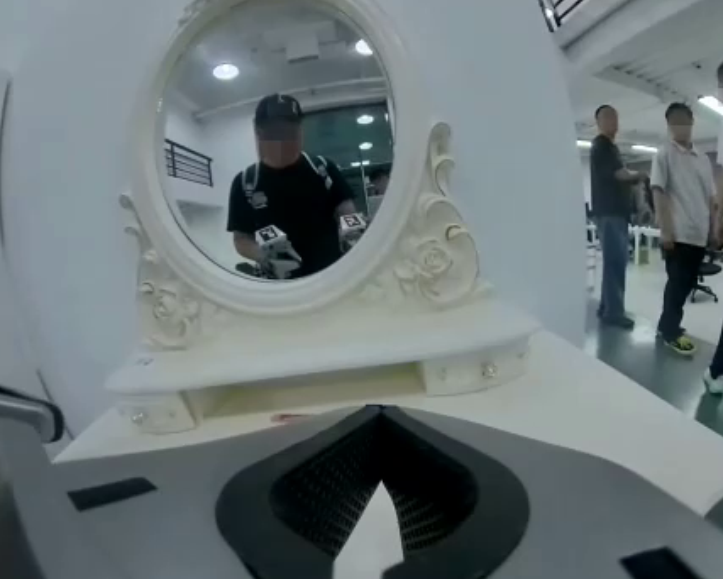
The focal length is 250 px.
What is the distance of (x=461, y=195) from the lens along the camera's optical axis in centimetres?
39.8

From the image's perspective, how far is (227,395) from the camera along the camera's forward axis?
1.498 feet

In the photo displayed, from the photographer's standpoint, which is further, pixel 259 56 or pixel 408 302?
pixel 259 56

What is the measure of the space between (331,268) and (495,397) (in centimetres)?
32.7

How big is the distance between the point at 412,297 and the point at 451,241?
0.118 meters

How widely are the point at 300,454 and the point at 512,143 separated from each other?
1.796 feet

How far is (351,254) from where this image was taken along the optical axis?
16.67 inches

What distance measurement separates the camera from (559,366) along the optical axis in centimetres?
33.9

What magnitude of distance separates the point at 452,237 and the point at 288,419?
0.398m

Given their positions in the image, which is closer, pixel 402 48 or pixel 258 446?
pixel 258 446

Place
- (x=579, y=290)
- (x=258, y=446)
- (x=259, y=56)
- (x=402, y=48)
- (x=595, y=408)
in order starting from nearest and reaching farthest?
(x=258, y=446)
(x=595, y=408)
(x=402, y=48)
(x=579, y=290)
(x=259, y=56)

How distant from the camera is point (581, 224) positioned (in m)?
0.449

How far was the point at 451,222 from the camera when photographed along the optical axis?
16.07 inches

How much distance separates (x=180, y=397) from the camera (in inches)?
14.01

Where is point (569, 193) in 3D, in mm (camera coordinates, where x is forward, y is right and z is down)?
(430, 447, -208)

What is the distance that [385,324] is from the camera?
44.2cm

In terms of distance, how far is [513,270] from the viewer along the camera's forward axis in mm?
437

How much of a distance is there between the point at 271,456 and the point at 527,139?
0.587 m

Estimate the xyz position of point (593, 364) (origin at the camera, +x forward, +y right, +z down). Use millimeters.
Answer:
(312, 373, 127)

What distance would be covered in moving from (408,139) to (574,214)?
406 millimetres

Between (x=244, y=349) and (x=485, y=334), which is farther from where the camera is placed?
(x=244, y=349)

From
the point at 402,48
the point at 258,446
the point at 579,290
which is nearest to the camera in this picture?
the point at 258,446

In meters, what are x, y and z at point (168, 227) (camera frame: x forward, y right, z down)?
(0.409, -0.354, -0.109)
